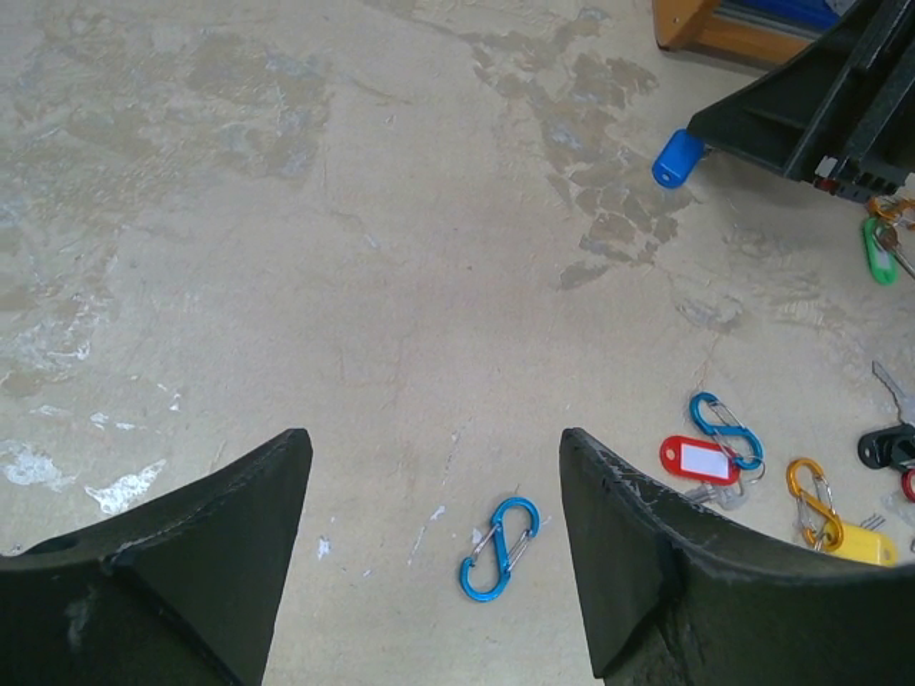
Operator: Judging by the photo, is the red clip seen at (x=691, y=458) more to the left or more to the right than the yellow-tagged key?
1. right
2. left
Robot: 2
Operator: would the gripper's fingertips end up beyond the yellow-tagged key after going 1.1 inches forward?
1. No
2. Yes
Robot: 1
